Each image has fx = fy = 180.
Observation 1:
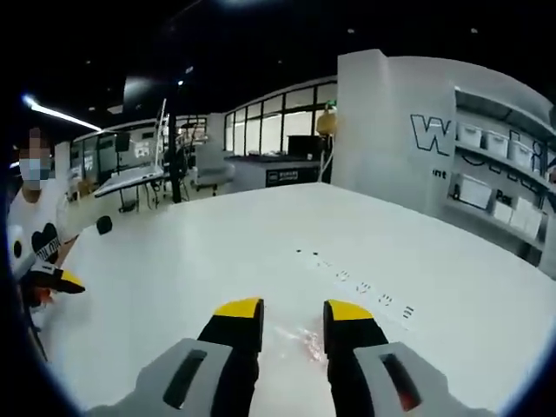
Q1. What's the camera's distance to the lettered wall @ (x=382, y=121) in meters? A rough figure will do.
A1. 1.9 m

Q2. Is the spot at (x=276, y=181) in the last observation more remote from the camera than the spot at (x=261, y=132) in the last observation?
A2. no

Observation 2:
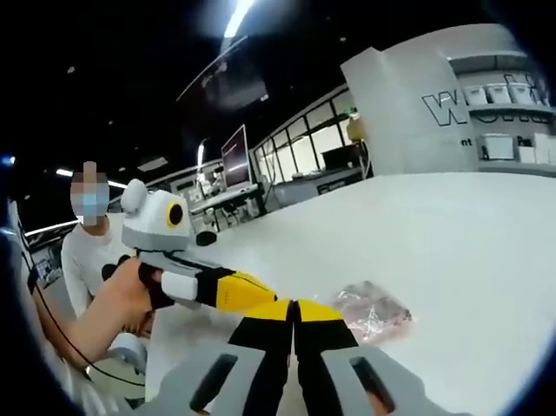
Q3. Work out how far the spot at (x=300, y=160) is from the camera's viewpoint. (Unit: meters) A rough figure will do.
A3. 4.7 m

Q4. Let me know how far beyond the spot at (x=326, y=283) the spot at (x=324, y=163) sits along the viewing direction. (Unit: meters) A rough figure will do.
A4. 3.6 m

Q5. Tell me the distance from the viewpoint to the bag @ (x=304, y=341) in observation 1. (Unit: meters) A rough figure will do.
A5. 0.2 m

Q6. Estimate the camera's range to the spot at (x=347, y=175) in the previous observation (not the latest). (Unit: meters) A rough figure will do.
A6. 2.5 m

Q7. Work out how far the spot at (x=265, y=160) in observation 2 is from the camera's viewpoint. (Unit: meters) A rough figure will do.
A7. 5.6 m

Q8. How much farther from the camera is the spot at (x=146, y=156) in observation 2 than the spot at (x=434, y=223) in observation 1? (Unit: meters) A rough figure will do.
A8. 3.0 m

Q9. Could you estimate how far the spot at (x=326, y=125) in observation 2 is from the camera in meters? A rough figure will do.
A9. 3.7 m

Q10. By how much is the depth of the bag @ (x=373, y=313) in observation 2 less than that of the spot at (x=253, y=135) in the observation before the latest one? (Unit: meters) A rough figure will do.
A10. 4.5 m

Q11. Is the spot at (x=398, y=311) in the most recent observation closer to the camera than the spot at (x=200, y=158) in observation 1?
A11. yes

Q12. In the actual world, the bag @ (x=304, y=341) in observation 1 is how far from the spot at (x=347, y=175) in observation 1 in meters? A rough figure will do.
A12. 2.5 m

